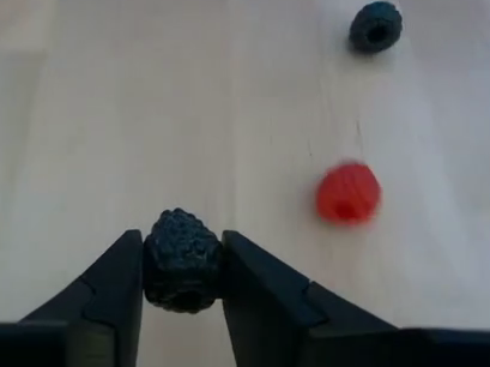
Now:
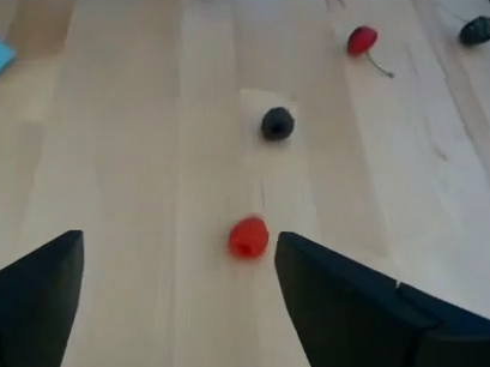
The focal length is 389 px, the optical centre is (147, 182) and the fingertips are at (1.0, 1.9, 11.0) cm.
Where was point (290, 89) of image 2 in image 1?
out of view
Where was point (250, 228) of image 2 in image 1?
[352, 180]
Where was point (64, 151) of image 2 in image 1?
[67, 85]
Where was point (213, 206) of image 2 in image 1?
[288, 154]
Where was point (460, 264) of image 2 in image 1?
out of view
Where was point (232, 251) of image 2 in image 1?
[323, 212]
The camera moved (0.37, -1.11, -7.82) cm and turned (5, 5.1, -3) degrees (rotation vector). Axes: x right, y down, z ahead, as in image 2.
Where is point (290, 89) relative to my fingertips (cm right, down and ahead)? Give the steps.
In image 1: out of view, so can't triangulate
Depth by eye ≈ 31.7 cm
Right of the camera = (x - centre x) * depth / focal length = (290 - 147) * 31.7 / 389 = 11.7 cm
Down from the camera = (y - centre y) * depth / focal length = (89 - 182) * 31.7 / 389 = -7.6 cm
From the fingertips = (right, down, depth) - fingertips = (11.7, -7.6, 31.7) - (1.0, 1.9, 11.0) = (10.7, -9.5, 20.7) cm
Between the fingers? no
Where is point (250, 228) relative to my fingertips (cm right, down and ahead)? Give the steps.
In image 1: (352, 180)
Lens distortion: small
Corrected for the turn = (352, 180) rotated by (-5, -5.1, 3) degrees = (309, 223)
Disparity in x = 309 - 250 = 59 px
Pixels from centre = 309 - 147 = 162 px
Depth = (focal length * move right - pixels from centre * move ahead) / disparity = (389 * 0.37 - 162 * (-7.82)) / 59 = (143.93 - (-1266.84)) / 59 = 1410.77 / 59 = 23.9 cm
Right of the camera = (x - centre x) * depth / focal length = (250 - 147) * 23.9 / 389 = 6.3 cm
Down from the camera = (y - centre y) * depth / focal length = (228 - 182) * 23.9 / 389 = 2.8 cm
From the fingertips = (right, down, depth) - fingertips = (6.3, 2.8, 23.9) - (1.0, 1.9, 11.0) = (5.3, 0.9, 12.9) cm
Between the fingers? no
